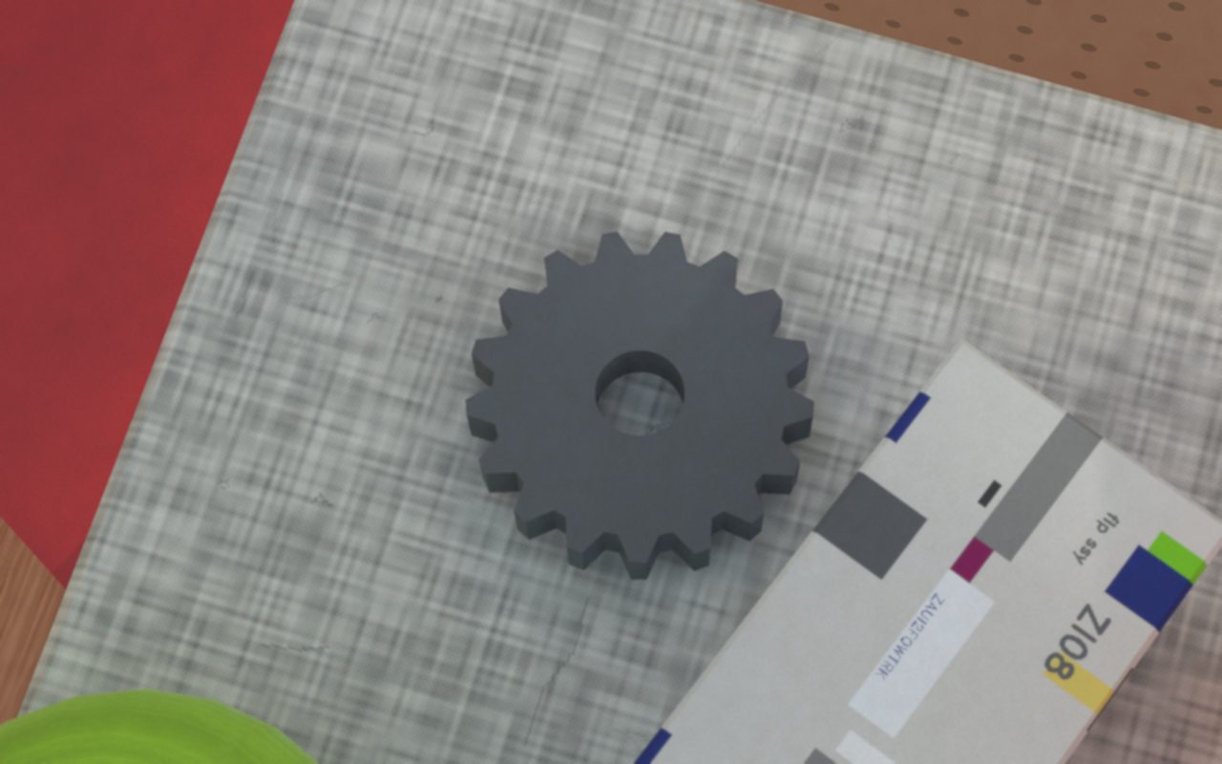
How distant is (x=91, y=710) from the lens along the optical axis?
33.5 cm

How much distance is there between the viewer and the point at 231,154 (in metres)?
1.30

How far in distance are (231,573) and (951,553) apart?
0.356ft

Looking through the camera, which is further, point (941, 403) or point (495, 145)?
point (495, 145)

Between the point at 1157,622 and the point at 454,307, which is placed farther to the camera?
the point at 454,307

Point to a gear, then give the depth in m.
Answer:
[663,467], 0.385 m

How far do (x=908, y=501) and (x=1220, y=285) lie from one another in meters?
0.08

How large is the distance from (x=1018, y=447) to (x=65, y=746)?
0.13m

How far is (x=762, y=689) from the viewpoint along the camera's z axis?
0.35 meters

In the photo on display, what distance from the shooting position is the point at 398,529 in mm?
393

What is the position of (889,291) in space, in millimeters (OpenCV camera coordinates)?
(42, -14, 403)

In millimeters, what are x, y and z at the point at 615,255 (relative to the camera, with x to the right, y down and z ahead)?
(1, -19, 395)

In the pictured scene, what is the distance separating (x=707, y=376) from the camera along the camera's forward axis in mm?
389

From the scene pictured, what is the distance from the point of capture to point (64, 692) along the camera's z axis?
1.268 feet

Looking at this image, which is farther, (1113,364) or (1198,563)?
(1113,364)

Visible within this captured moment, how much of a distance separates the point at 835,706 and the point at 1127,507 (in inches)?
1.86

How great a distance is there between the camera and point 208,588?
1.282 feet

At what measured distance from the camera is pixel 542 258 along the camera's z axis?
1.332 feet
